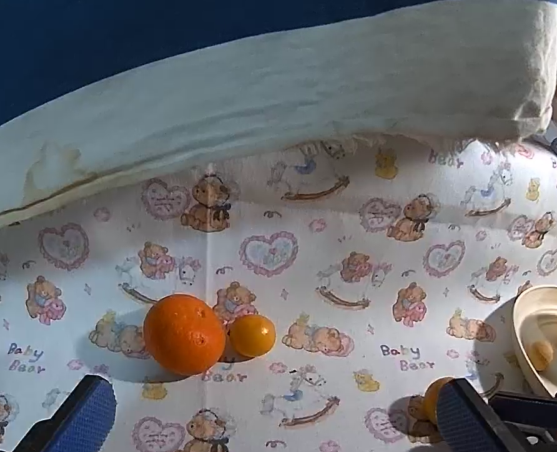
**Question:** Of the two, the spot at pixel (257, 406) and the spot at pixel (409, 233), which one is farther back?
**Answer:** the spot at pixel (409, 233)

**Question:** Could you figure out which of the spot at pixel (62, 336) and the spot at pixel (49, 122) is farther away?
**Answer:** the spot at pixel (62, 336)

**Question:** depth from camera for the spot at pixel (34, 196)
**Answer:** about 135 mm

**Question:** Judging by depth only, is the spot at pixel (552, 273) nearer to the viewer than the spot at pixel (291, 442)?
**Answer:** no

**Question:** Using depth, how far is the spot at pixel (409, 233) from the spot at pixel (552, 273)?
**Answer:** about 187 mm

**Question:** What is the distance between the spot at pixel (257, 406) and the spot at pixel (49, 122), measured point to point?
**Answer:** about 183 mm

**Question:** How much is the distance from the spot at pixel (62, 336) to the spot at pixel (34, 196)?
**Answer:** about 133 mm

